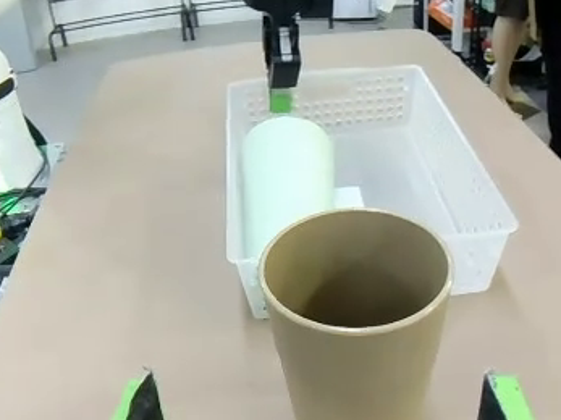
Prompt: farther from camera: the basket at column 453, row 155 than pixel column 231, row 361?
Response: yes

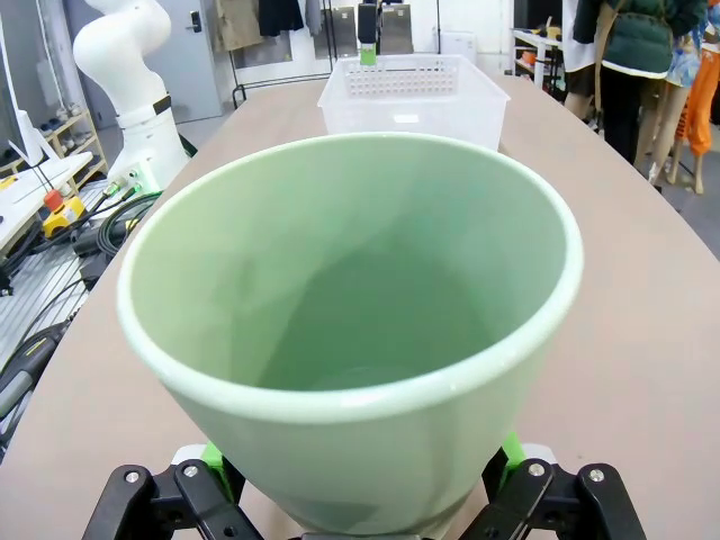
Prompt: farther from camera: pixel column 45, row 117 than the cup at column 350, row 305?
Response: yes

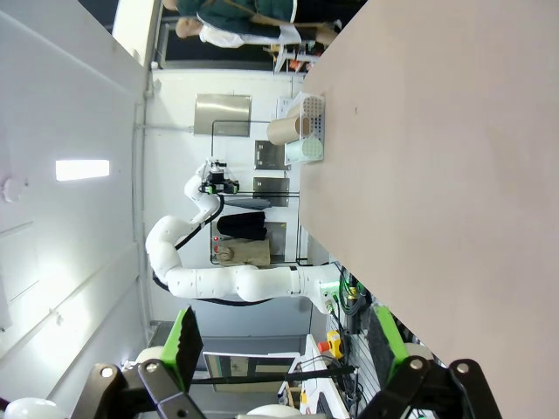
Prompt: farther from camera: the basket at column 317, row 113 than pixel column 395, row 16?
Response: yes

